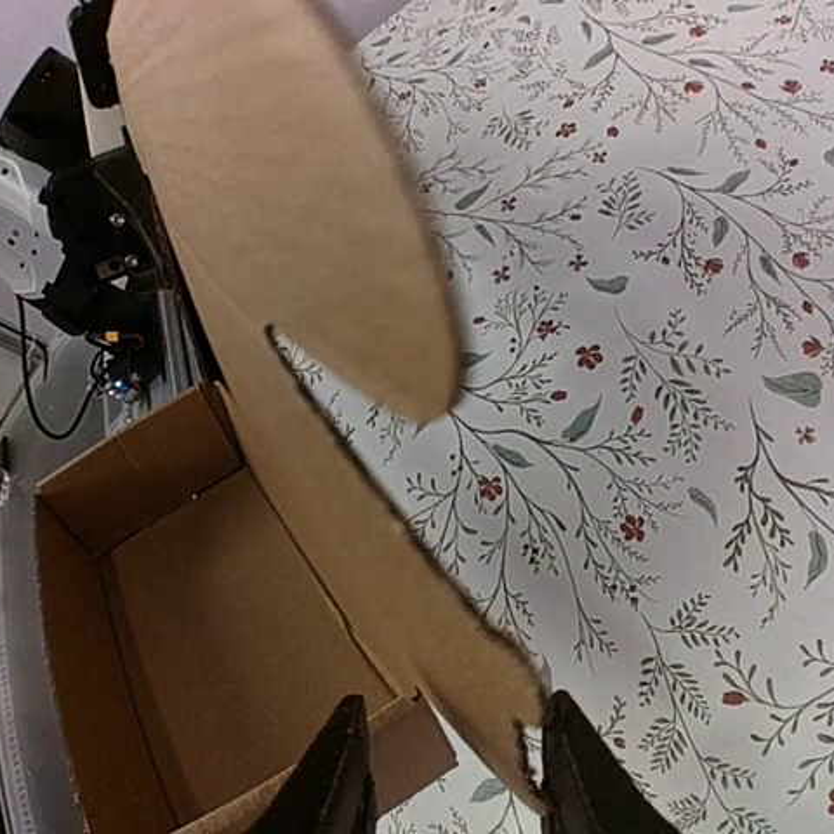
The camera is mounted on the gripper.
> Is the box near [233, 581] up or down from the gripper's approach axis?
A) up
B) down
B
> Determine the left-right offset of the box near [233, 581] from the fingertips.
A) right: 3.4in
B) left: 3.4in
B
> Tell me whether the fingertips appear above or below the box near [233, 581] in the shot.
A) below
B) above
A
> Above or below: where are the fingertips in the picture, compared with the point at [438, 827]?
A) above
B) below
A
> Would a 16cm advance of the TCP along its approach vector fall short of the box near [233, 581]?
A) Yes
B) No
B
